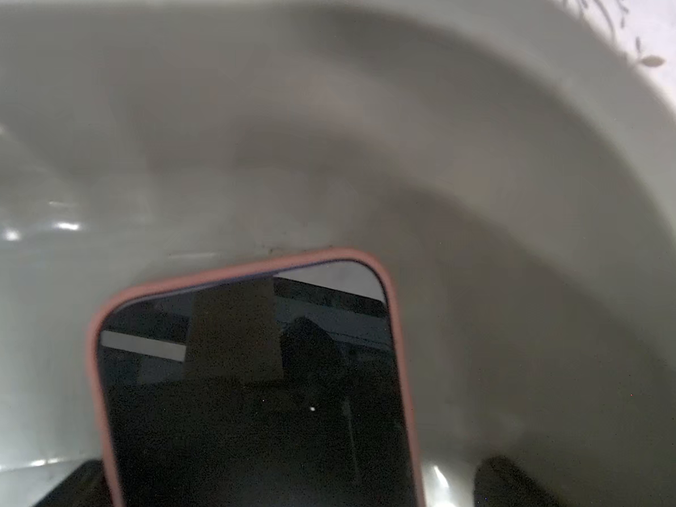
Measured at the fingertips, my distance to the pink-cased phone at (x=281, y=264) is 5 cm.
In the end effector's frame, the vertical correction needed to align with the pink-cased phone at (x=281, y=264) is 5 cm up.
